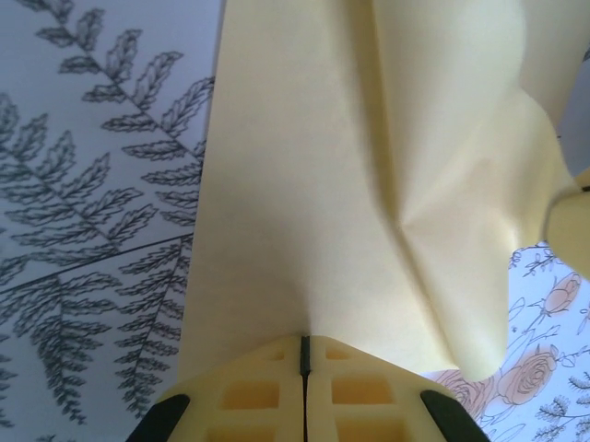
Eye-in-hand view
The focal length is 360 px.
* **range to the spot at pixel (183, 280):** 8cm
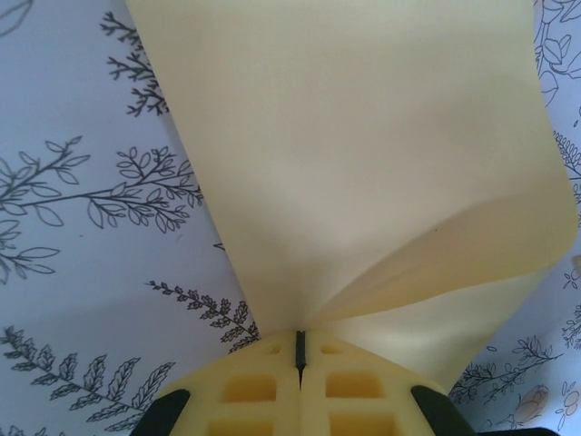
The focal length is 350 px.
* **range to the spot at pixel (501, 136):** 10cm
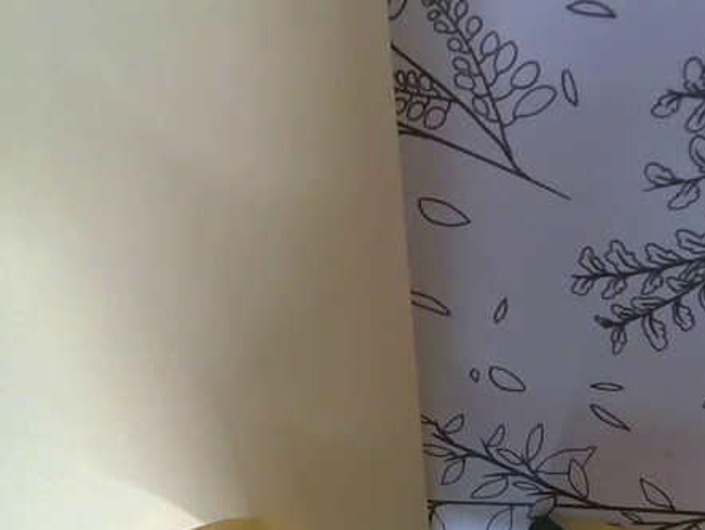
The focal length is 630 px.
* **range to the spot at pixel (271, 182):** 8cm
